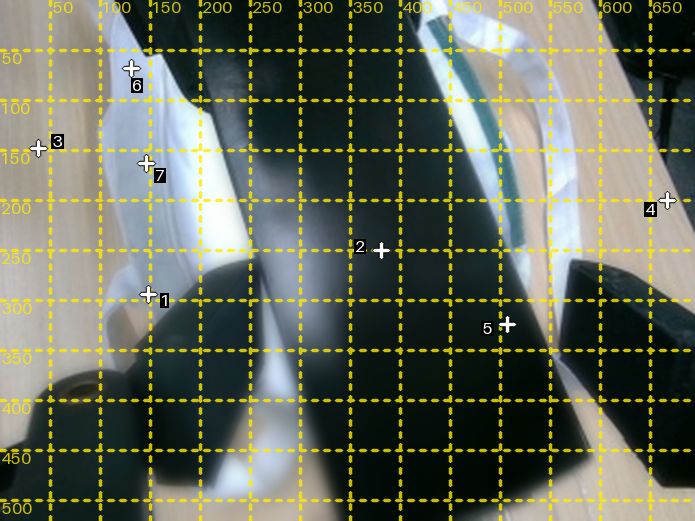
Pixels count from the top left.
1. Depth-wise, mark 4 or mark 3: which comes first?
mark 3
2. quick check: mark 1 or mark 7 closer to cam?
mark 1
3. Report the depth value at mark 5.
74 mm
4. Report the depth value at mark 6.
272 mm
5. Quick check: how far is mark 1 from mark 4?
434 mm
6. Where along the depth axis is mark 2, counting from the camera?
77 mm
